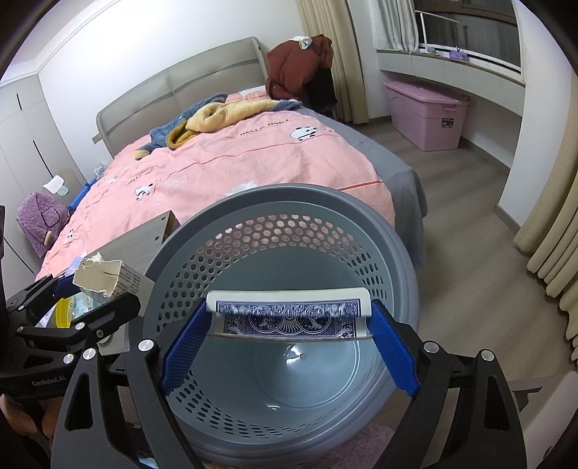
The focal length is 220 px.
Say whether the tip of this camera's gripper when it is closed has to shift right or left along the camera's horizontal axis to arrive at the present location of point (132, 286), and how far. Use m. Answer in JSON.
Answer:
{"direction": "left", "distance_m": 0.106}

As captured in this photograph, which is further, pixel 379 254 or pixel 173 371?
pixel 379 254

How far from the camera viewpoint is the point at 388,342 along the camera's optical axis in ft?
0.268

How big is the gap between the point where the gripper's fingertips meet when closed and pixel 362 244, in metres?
0.101

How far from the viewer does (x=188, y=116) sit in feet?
3.360

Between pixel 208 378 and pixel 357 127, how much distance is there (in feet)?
7.026

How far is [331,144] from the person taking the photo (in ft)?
1.773

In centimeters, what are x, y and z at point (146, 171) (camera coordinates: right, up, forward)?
(-60.6, 29.6, 76.5)

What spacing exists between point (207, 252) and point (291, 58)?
1426mm

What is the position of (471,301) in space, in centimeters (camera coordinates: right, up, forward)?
(71.5, -23.5, 62.5)

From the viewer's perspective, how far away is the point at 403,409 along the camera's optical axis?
0.453m

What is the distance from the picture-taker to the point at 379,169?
1.625 feet

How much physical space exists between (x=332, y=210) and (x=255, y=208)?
0.307 feet

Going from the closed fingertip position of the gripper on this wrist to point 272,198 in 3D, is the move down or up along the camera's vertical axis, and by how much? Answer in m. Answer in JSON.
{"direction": "up", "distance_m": 0.086}

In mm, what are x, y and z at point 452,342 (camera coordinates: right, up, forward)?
(569, -354, 560)

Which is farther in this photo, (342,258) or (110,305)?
(342,258)

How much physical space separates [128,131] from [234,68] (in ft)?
4.084

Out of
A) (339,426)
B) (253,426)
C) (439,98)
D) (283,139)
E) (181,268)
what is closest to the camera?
(339,426)

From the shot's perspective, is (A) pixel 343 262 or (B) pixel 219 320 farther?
(A) pixel 343 262

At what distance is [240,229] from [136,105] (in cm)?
235.5

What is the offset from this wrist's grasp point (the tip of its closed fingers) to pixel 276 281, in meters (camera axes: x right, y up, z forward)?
(-0.019, -0.023, 0.199)

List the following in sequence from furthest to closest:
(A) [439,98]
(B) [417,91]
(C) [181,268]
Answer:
(B) [417,91] → (A) [439,98] → (C) [181,268]

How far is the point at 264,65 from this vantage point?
64.65 inches

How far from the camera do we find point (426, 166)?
123.9cm

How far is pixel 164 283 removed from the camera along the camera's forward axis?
225mm

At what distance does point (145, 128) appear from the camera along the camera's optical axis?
168.2 centimetres

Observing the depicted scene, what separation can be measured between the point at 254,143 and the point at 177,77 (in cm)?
183.9
